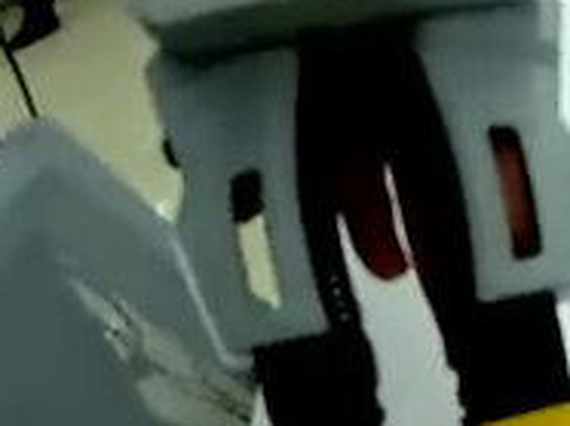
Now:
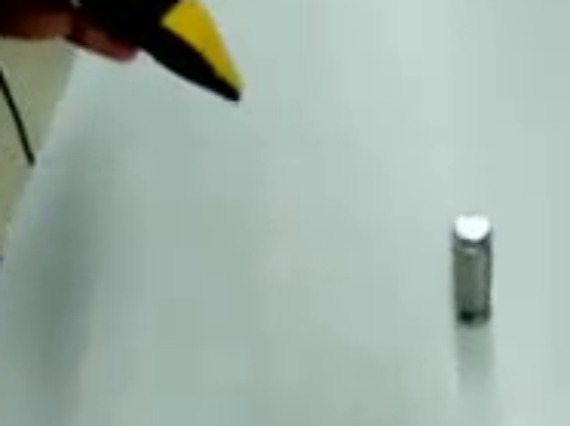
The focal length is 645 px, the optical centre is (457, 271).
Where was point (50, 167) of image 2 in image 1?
hidden
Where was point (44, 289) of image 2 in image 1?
hidden
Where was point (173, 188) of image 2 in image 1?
hidden
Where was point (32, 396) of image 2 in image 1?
out of view
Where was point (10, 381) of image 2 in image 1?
out of view
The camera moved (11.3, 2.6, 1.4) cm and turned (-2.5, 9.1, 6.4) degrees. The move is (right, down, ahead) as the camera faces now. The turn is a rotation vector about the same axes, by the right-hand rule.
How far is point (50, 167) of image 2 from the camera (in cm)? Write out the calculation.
In image 1: hidden, so can't triangulate
Depth by eye ≈ 34.6 cm
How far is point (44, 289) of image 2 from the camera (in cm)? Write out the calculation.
In image 1: hidden, so can't triangulate
Depth by eye ≈ 29.1 cm
